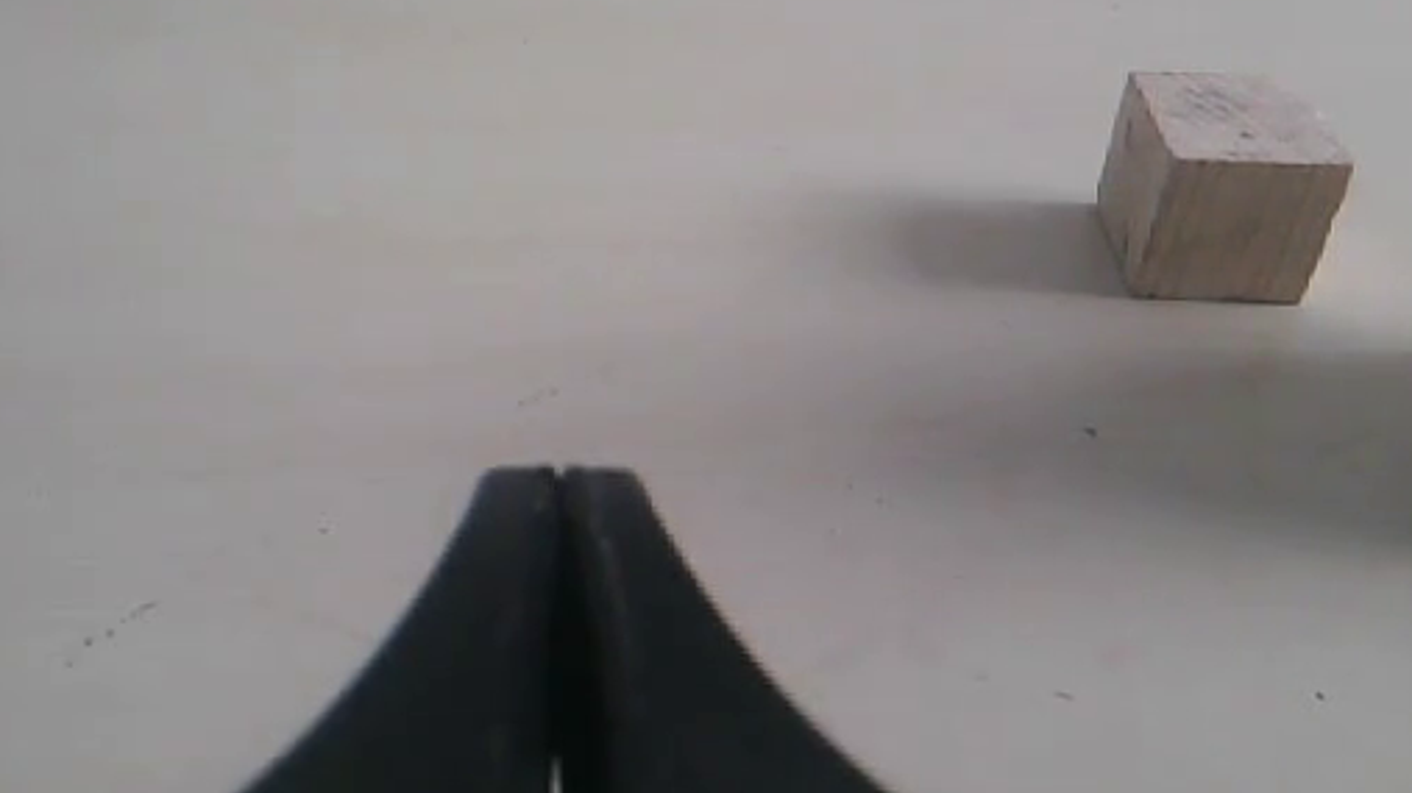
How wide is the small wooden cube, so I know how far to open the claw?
6.9 cm
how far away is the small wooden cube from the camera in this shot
38.3 cm
